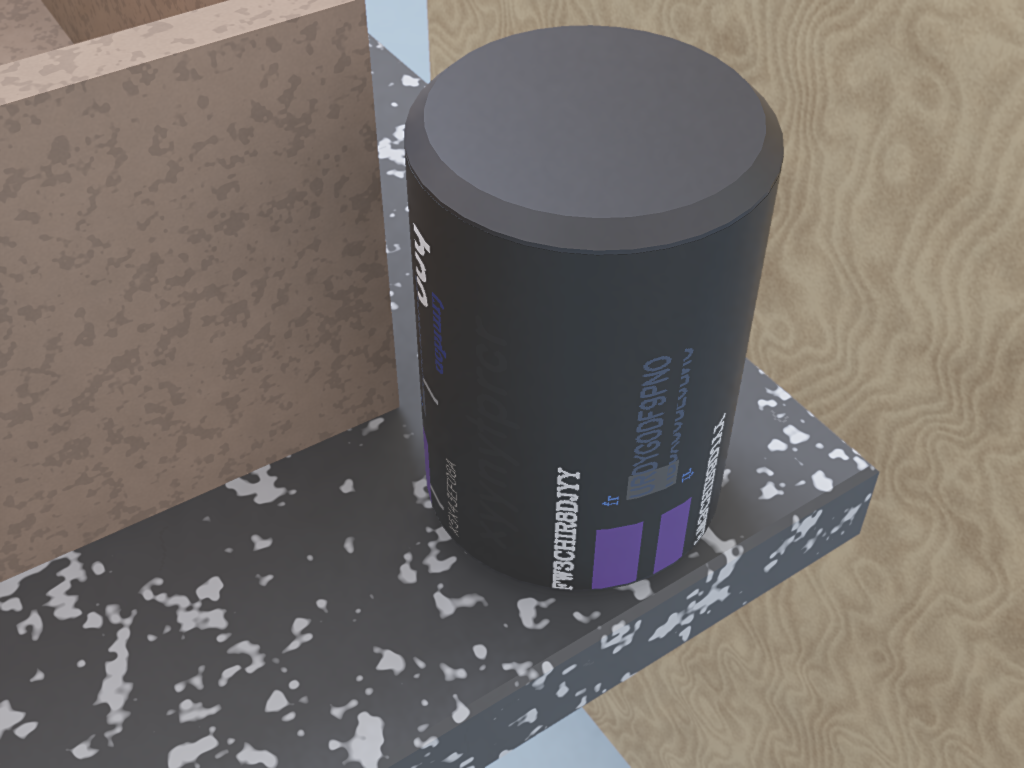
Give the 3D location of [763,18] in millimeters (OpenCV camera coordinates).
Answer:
(133, -194, 672)

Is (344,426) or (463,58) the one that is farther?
(344,426)

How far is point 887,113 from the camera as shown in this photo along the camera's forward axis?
0.625 m

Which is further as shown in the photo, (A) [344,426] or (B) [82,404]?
(A) [344,426]

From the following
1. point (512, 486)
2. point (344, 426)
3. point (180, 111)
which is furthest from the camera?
point (344, 426)

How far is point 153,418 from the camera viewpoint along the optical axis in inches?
11.62

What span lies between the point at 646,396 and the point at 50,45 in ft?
1.040

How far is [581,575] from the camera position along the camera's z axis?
0.290 metres

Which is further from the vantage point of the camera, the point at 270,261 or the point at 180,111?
the point at 270,261

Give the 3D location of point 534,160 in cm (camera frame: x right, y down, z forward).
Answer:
(0.4, -4.1, 23.4)

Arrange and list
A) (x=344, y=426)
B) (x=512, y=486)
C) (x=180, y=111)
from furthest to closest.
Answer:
(x=344, y=426), (x=512, y=486), (x=180, y=111)

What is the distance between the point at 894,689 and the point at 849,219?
329mm

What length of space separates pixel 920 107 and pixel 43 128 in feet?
1.552

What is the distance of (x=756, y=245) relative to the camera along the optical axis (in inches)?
9.55

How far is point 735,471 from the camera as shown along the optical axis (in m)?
0.326

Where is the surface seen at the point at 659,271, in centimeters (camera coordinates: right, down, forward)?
(2.6, -2.0, 22.7)

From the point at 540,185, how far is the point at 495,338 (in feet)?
0.106

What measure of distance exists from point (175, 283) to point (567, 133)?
94 mm

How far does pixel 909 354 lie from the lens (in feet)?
2.239

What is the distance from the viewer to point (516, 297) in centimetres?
23.4

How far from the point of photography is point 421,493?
1.051 ft

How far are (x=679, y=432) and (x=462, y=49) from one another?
2.467 ft

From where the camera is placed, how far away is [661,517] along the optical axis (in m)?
0.282
